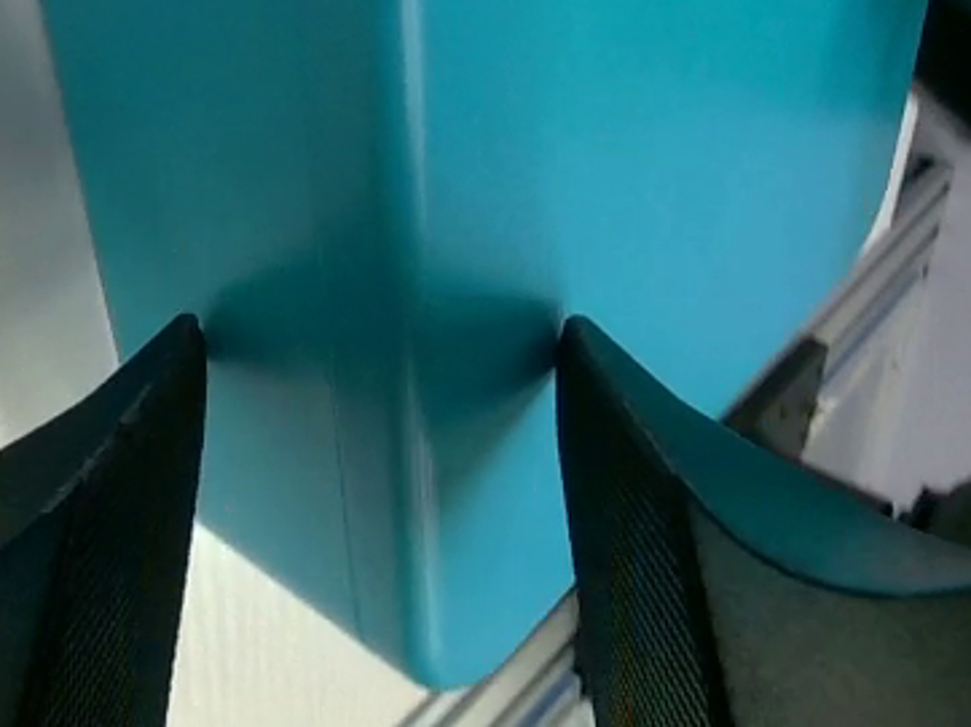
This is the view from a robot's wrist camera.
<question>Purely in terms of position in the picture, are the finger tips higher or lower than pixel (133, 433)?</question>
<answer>higher</answer>
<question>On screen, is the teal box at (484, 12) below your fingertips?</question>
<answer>no</answer>
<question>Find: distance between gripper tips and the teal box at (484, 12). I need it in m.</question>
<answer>0.058 metres</answer>
